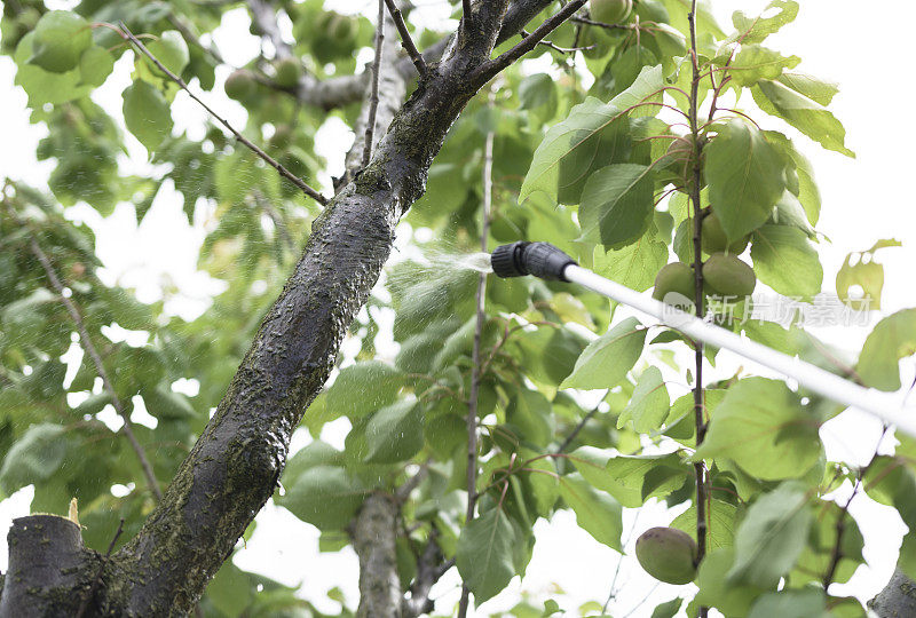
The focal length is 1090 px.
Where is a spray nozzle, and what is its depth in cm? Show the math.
Pixel: (530, 261)
Endpoints: (490, 258), (575, 262)
Size in pixels = sqrt((575 - 490)^2 + (262 - 258)^2) = 85 px
True size: about 5.6 cm
Distance = focal length * true size / size in pixels = 1090 * 5.6 / 85 = 71.8 cm
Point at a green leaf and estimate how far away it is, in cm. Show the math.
Pixel: (586, 136)
Endpoints: (519, 197), (661, 71)
Size in pixels = sqrt((661 - 519)^2 + (197 - 71)^2) = 190 px
True size: about 12.3 cm
Distance = focal length * true size / size in pixels = 1090 * 12.3 / 190 = 70.6 cm
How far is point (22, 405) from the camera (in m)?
1.129
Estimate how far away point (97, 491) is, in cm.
111.6
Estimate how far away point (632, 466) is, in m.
0.681
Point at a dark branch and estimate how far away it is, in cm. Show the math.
Pixel: (226, 124)
Endpoints: (120, 28), (324, 204)
Size in pixels = sqrt((324 - 120)^2 + (204 - 28)^2) = 269 px
True size: about 20.3 cm
Distance = focal length * true size / size in pixels = 1090 * 20.3 / 269 = 82.3 cm
